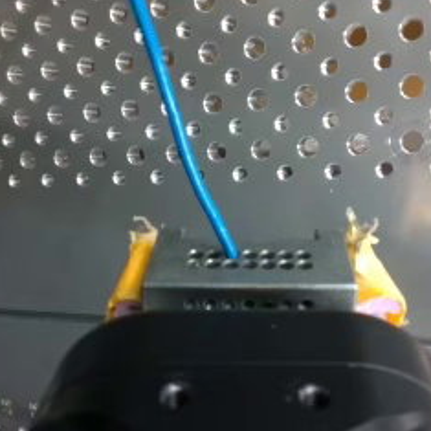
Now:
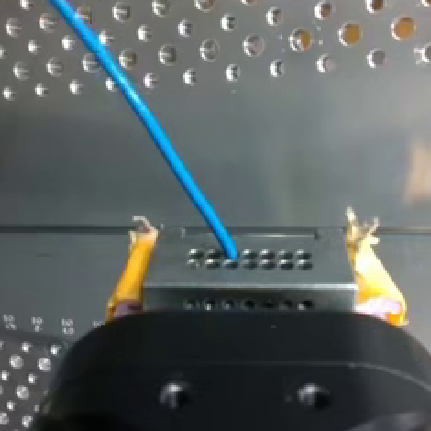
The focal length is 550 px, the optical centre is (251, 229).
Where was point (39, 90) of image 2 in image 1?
[84, 177]
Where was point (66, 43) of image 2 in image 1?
[113, 130]
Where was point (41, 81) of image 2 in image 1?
[86, 168]
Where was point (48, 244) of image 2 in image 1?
hidden
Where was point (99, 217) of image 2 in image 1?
hidden
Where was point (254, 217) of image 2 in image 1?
hidden
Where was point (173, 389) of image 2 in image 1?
on the gripper
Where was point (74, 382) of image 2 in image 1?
on the gripper
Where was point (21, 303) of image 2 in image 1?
hidden
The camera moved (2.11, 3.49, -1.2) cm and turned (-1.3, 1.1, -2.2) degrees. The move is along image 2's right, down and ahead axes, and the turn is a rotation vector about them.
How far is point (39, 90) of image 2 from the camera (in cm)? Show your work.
In image 1: (84, 177)
Lens distortion: small
Corrected for the turn = (84, 177) rotated by (1.3, -1.1, 2.2) degrees = (74, 157)
Parallax in y = 157 - 90 = 67 px
Pixels from centre = 157 - 229 = -72 px
Depth = (focal length * move down - pixels from centre * move ahead) / parallax = (550 * 3.49 - (-72) * (-1.2)) / 67 = (1919.5 - 86.4) / 67 = 1833.1 / 67 = 27.4 cm
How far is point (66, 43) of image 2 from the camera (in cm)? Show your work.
In image 1: (113, 130)
Lens distortion: small
Corrected for the turn = (113, 130) rotated by (1.3, -1.1, 2.2) degrees = (105, 111)
Parallax in y = 111 - 43 = 68 px
Pixels from centre = 111 - 229 = -118 px
Depth = (focal length * move down - pixels from centre * move ahead) / parallax = (550 * 3.49 - (-118) * (-1.2)) / 68 = (1919.5 - 141.6) / 68 = 1777.9 / 68 = 26.1 cm
